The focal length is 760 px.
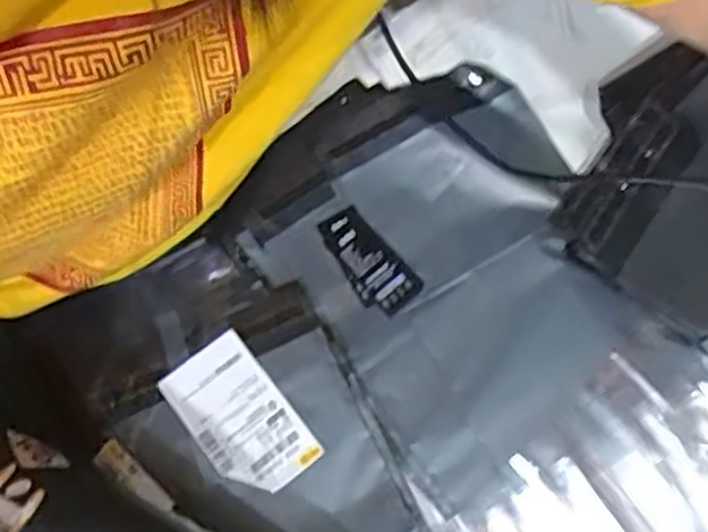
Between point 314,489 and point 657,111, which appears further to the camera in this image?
point 657,111

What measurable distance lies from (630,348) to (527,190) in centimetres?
16.8

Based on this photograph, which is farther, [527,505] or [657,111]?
[657,111]

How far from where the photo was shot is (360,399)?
643 mm

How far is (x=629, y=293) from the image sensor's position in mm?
667

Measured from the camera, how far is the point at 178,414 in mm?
639

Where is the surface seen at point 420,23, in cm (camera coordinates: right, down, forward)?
(6.7, -24.3, 76.3)

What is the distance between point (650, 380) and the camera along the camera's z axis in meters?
0.651

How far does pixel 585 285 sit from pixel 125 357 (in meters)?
0.406

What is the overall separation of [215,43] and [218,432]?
15.89 inches

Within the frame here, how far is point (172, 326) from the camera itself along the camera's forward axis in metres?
0.666

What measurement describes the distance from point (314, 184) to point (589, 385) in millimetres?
302

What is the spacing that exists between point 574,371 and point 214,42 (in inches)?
18.38

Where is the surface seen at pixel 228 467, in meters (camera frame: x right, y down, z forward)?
(-0.102, 0.164, 0.624)

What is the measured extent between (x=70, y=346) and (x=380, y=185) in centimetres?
30.4

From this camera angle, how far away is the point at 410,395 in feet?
2.157

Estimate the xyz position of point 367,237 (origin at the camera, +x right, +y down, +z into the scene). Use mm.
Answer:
(12, -26, 690)

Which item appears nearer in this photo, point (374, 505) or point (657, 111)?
point (374, 505)

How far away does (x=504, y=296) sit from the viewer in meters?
0.678

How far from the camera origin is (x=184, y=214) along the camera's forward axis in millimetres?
479

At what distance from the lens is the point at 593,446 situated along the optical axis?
2.096 ft
